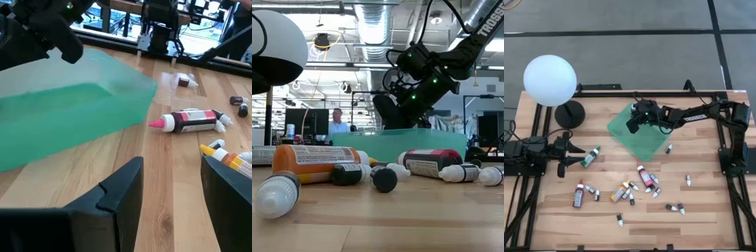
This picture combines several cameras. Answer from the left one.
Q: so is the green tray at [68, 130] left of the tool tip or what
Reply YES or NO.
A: YES.
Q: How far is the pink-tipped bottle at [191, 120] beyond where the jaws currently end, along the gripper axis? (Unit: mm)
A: 257
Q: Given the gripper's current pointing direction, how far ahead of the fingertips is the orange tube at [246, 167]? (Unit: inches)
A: 6.2
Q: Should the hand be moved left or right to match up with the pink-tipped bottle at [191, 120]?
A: right
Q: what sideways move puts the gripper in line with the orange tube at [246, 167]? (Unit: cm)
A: right by 10.8
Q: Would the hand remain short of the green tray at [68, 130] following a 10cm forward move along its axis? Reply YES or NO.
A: YES.
